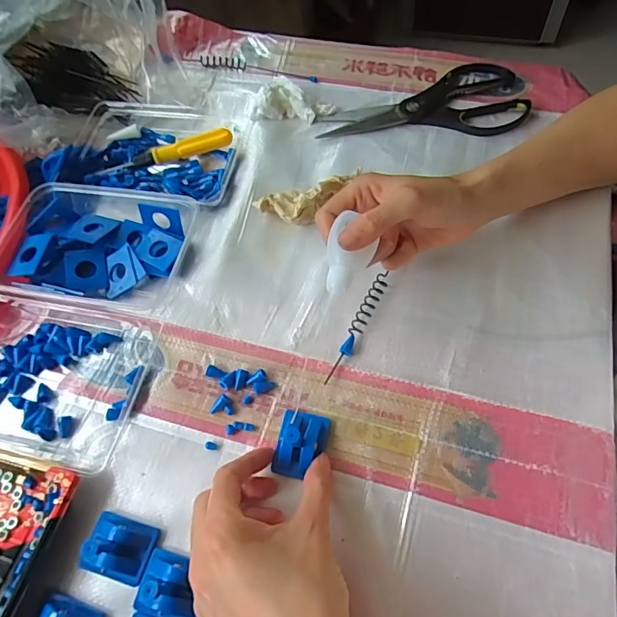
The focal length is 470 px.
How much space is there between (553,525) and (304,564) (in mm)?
167

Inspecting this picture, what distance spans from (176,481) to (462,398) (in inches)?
8.52

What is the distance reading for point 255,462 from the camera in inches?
13.22

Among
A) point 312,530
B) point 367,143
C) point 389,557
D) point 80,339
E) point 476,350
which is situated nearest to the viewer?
point 312,530

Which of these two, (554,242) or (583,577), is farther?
(554,242)

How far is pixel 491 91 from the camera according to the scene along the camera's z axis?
49.4 cm

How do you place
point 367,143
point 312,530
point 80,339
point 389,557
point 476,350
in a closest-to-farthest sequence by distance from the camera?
1. point 312,530
2. point 389,557
3. point 476,350
4. point 80,339
5. point 367,143

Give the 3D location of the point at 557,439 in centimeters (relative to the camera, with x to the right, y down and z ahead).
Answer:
(17.5, 9.0, 33.1)

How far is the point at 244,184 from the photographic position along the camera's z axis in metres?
0.473

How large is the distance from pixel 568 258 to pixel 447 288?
112mm

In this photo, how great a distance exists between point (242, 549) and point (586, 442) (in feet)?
0.788

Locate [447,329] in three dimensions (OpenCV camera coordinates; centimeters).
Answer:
(11.3, 1.6, 37.8)

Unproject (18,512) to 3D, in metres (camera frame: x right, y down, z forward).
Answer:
(-0.203, 0.141, 0.358)

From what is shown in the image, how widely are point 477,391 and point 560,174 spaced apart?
197 millimetres

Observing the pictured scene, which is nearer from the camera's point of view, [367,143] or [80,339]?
[80,339]

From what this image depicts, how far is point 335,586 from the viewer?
264mm

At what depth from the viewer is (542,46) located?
1784 mm

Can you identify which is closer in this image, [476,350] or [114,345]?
[476,350]

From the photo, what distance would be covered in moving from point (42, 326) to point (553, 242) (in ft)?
1.491

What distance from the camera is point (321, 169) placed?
47.0 cm

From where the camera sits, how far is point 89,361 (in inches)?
15.92

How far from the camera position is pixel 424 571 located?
309 mm

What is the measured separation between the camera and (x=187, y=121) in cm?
49.7
